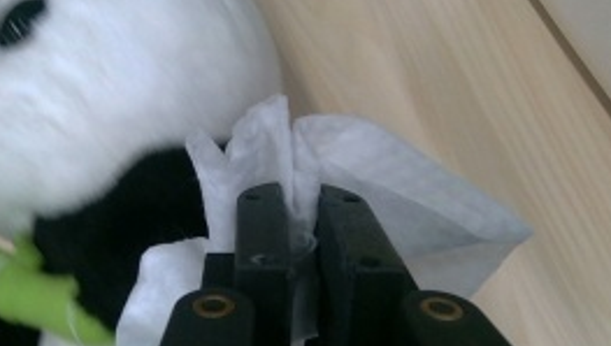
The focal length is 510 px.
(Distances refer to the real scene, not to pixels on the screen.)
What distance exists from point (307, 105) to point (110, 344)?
16.4 centimetres

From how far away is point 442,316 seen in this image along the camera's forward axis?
6.7cm

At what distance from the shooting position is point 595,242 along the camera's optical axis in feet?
0.845

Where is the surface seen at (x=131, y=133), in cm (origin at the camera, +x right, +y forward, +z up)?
(-4.9, 13.7, 1.1)

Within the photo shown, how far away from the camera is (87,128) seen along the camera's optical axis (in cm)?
13.4

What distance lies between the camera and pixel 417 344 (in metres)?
0.062

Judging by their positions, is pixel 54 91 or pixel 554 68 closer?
pixel 54 91

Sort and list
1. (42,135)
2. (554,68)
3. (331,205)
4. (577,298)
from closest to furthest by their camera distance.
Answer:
(331,205) < (42,135) < (577,298) < (554,68)

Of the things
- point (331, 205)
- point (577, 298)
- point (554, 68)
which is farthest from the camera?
point (554, 68)

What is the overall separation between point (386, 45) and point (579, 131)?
0.105 metres

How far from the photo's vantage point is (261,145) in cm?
10.4

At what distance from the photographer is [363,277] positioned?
71 mm

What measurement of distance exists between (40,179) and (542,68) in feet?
0.811

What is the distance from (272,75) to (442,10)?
148 millimetres

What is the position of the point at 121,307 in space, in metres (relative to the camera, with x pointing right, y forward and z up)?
(-0.050, 0.132, -0.037)

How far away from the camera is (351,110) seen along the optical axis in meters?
0.264

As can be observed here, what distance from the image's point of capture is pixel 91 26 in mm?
139

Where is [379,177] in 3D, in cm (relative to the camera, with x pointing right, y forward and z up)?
(1.5, 10.8, -0.1)

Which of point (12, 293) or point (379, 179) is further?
point (12, 293)

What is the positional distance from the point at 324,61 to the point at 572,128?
129mm

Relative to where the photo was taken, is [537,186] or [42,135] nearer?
[42,135]

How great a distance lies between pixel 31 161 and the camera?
0.437 feet

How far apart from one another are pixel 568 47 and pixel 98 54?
241 mm
